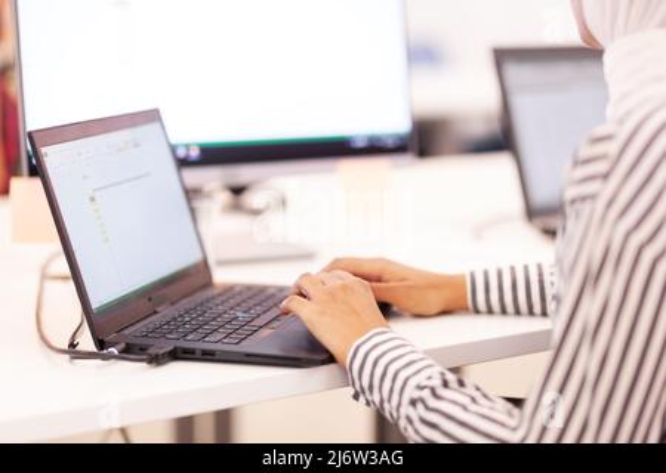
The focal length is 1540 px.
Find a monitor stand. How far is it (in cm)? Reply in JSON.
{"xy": [244, 228], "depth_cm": 258.7}
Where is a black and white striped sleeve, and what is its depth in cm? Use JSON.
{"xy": [512, 290], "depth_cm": 195.5}
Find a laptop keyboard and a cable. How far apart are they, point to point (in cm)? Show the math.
Laptop keyboard: at (222, 317), depth: about 187.3 cm
Cable: at (73, 343), depth: about 180.4 cm
Offset in the image plane: about 17.2 cm
Depth offset = 187.3 - 180.4 = 6.9 cm
Straight-line distance = sqrt(offset in the image plane^2 + depth offset^2) = sqrt(17.2^2 + 6.9^2) = 18.5 cm
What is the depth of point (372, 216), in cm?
259.3
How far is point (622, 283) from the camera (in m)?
1.50
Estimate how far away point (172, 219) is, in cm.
203.4
